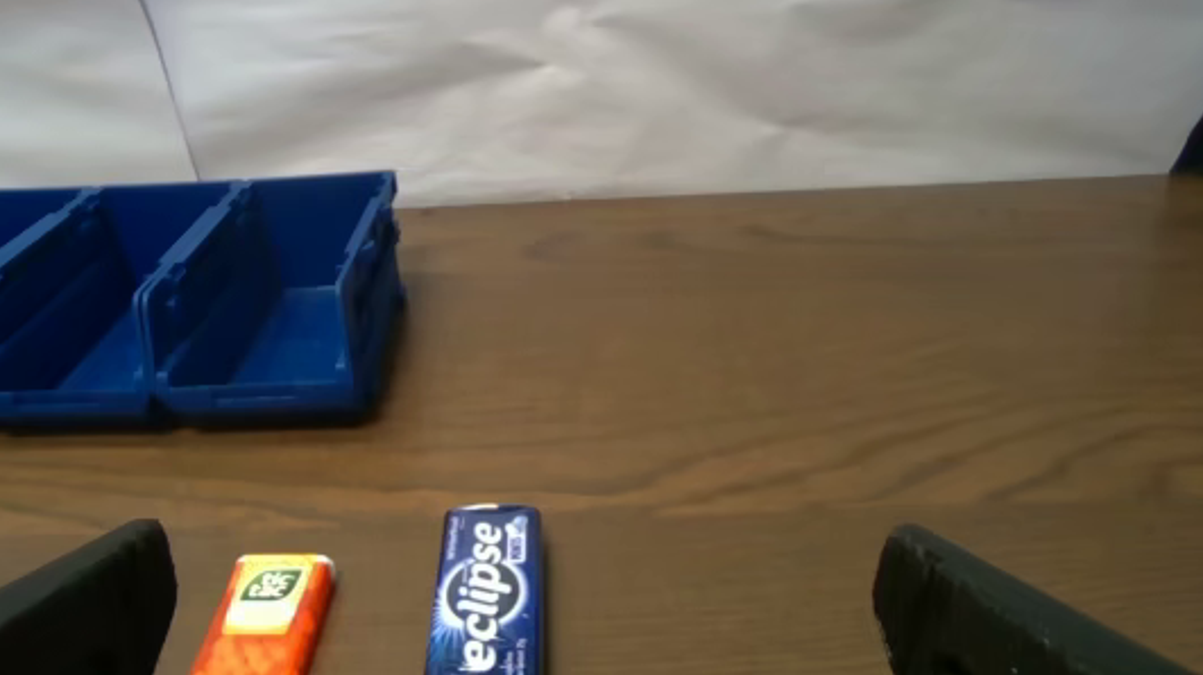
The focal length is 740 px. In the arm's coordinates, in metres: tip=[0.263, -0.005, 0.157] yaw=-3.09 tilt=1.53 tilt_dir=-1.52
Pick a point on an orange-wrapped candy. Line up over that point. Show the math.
Orange-wrapped candy: at (259, 642)
Spot straight below the gripper: below the image
Error right in the image: about -0.106 m
Error up in the image: about 0.088 m
Image right, in the arm's axes = (cos(yaw), sin(yaw)) = (cos(-3.09), sin(-3.09)) = (-0.999, -0.052)
Image up, in the arm's axes = (-sin(yaw), cos(yaw)) = (0.052, -0.999)
Move = error right * image right + error up * image up = -0.106 * (-0.999, -0.052) + 0.088 * (0.052, -0.999) = (0.110, -0.082) m
New position = tip + move = (0.263, -0.005) + (0.110, -0.082) = (0.373, -0.087) m
Length of the move = sqrt(0.110^2 + (-0.082)^2) = 0.137 m
Already lined up (within 0.02 m)? 0.137 >= 0.02, so no
